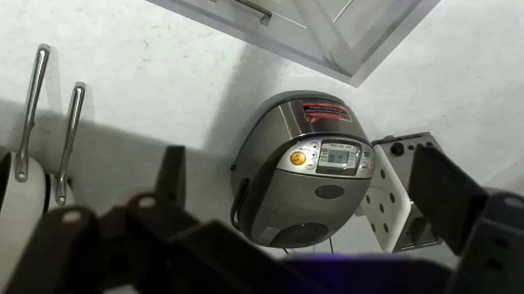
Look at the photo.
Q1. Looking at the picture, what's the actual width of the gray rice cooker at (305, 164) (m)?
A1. 0.258m

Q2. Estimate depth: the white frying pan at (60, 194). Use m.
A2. 0.778m

